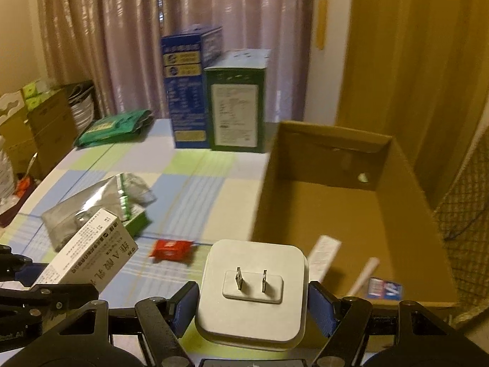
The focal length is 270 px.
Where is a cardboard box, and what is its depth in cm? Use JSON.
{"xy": [315, 192], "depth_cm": 50.9}
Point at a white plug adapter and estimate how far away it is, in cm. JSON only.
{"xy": [252, 303], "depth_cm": 11.5}
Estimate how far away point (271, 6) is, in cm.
105.4
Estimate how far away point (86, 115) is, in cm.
133.5
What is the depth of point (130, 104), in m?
1.478
